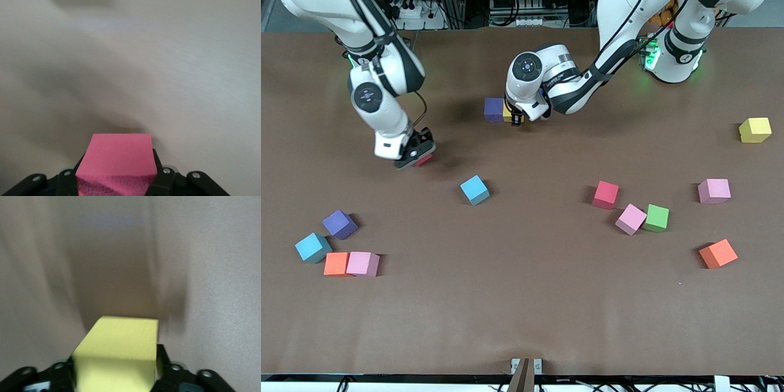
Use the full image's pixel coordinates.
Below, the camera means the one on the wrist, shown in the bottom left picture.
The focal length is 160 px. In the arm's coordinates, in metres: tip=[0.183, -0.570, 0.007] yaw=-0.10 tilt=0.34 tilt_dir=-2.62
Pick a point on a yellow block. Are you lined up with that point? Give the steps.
Yellow block: pixel (118, 353)
Spot straight below the gripper: (126, 346)
Offset right in the image ≈ 0.011 m, after correcting for the viewing angle (in raw pixels, the point is left of the landing spot)
Offset up in the image ≈ 0.030 m, after correcting for the viewing angle (in raw pixels, the point is below the landing spot)
Image right, in the arm's axes = (cos(yaw), sin(yaw)) = (cos(-0.10), sin(-0.10)) = (0.995, -0.100)
Image up, in the arm's axes = (-sin(yaw), cos(yaw)) = (0.100, 0.995)
Move = offset right * image right + offset up * image up = 0.011 * (0.995, -0.100) + 0.030 * (0.100, 0.995) = (0.014, 0.029) m
Target = tip + move = (0.183, -0.570) + (0.014, 0.029) = (0.197, -0.541) m
Length of the move = sqrt(0.014^2 + 0.029^2) = 0.032 m
Lined up (within 0.02 m)? 0.032 >= 0.02, so no
